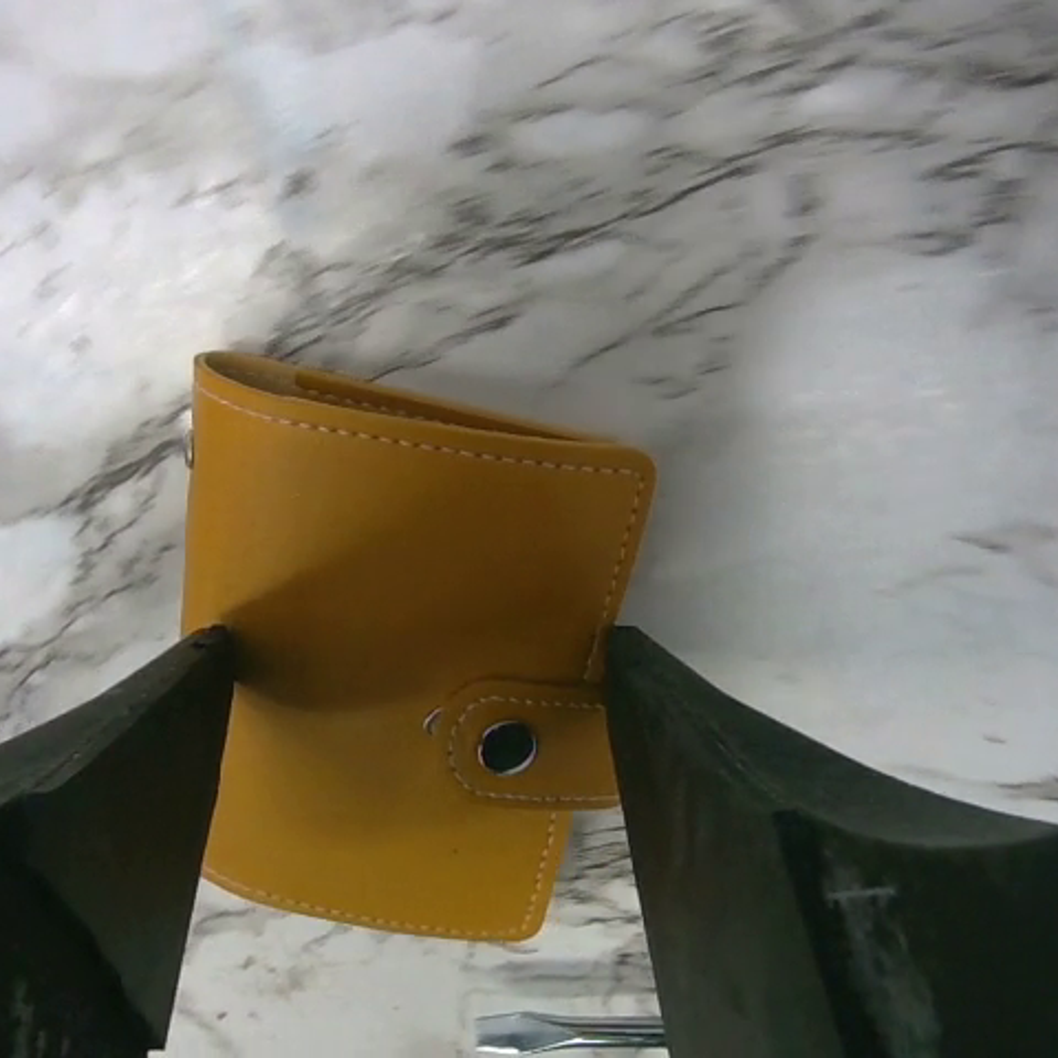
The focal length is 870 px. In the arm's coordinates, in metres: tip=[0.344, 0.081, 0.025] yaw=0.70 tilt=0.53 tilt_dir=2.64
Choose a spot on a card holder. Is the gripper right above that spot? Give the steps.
Card holder: at (406, 552)
Spot straight below the gripper: (422, 648)
Error right in the image ≈ 0.001 m
Error up in the image ≈ 0.021 m
Image right, in the arm's axes = (cos(yaw), sin(yaw)) = (cos(0.70), sin(0.70)) = (0.765, 0.644)
Image up, in the arm's axes = (-sin(yaw), cos(yaw)) = (-0.644, 0.765)
Move = error right × image right + error up × image up = 0.001 × (0.765, 0.644) + 0.021 × (-0.644, 0.765) = (-0.013, 0.017) m
Target = tip + move = (0.344, 0.081) + (-0.013, 0.017) = (0.331, 0.098) m
Length of the move = √((-0.013)² + 0.017²) = 0.021 m
Lined up (within 0.02 m)? 0.021 ≥ 0.02, so no
